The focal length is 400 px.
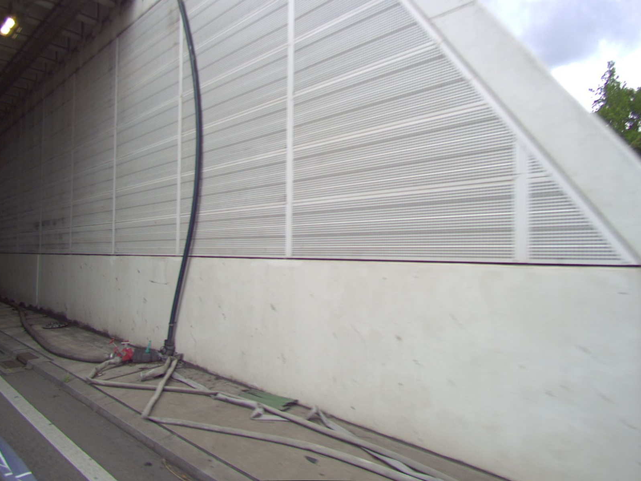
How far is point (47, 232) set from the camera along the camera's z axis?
27.8 ft

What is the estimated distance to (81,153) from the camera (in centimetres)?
721

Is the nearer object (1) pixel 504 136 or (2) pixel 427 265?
(1) pixel 504 136

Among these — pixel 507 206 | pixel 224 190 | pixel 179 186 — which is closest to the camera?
pixel 507 206

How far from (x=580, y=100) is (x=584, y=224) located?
676 millimetres

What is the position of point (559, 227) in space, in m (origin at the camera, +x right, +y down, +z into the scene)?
(1.36, -0.07, 2.33)

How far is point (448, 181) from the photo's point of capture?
9.06 ft

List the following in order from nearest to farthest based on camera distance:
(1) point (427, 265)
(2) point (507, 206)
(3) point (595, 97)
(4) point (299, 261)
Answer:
(3) point (595, 97), (2) point (507, 206), (1) point (427, 265), (4) point (299, 261)

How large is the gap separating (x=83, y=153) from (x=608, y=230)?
7.82 meters

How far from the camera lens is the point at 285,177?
3746mm

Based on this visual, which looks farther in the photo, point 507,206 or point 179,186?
point 179,186

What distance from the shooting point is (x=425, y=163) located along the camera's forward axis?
285 centimetres

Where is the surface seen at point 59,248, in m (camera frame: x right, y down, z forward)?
(-5.25, 0.15, 7.90)

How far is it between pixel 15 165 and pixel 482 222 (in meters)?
12.3

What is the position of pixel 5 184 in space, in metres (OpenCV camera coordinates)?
(-8.91, -1.55, 11.05)

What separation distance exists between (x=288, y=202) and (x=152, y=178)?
105 inches

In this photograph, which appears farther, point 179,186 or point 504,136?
point 179,186

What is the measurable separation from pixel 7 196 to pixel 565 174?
13.2 meters

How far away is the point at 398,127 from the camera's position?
118 inches

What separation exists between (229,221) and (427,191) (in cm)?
227

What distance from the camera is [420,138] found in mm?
2876

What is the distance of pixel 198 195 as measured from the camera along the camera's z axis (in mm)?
4687

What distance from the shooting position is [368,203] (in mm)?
3153
